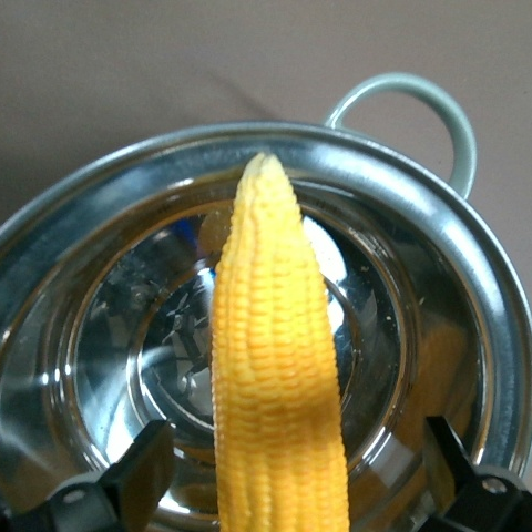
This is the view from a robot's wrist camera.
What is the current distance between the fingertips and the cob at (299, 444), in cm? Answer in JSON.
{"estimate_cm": 1.5}
